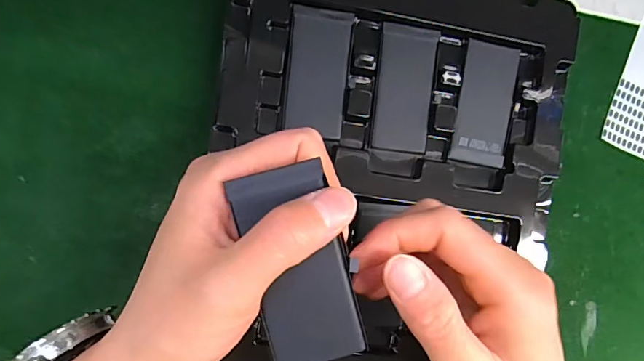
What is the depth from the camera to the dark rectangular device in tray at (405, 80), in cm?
26.8
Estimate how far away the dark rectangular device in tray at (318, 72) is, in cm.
26.1
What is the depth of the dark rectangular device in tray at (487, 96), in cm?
27.8
